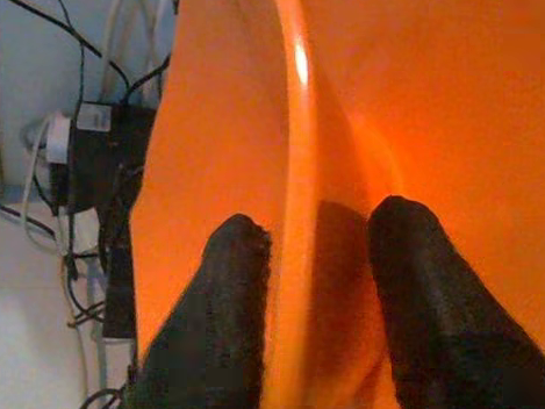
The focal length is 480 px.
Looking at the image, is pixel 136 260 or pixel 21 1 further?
pixel 21 1

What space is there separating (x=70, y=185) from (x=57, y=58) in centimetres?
13.3

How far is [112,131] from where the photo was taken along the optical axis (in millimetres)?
487

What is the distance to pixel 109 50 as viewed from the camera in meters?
0.480

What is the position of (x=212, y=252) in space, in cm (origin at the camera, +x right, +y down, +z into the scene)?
(-1.0, 0.8, 8.1)

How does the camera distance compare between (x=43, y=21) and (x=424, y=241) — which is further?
(x=43, y=21)

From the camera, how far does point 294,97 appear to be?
0.063 m

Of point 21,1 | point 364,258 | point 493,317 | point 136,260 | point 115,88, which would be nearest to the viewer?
point 493,317

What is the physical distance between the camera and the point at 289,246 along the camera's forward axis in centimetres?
6.1

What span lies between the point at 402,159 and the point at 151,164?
13.2 centimetres

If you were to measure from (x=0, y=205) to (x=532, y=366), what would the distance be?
2.240ft

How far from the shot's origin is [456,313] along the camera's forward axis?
0.210 ft

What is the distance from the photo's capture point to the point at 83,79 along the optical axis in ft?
1.676

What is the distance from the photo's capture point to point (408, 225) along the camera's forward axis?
8.2cm

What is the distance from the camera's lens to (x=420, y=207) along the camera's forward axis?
0.087 m

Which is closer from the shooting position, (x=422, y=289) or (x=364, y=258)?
(x=422, y=289)

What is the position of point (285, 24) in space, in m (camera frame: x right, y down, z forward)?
(0.002, -0.025, 0.066)

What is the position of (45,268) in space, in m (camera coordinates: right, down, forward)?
(-0.288, 0.082, 0.600)

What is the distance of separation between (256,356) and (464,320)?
29mm

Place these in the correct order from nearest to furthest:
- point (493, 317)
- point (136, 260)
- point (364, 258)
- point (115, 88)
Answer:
point (493, 317)
point (364, 258)
point (136, 260)
point (115, 88)

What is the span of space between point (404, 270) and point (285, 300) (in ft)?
0.082

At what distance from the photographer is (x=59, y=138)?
0.480 meters

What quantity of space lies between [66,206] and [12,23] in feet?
0.609
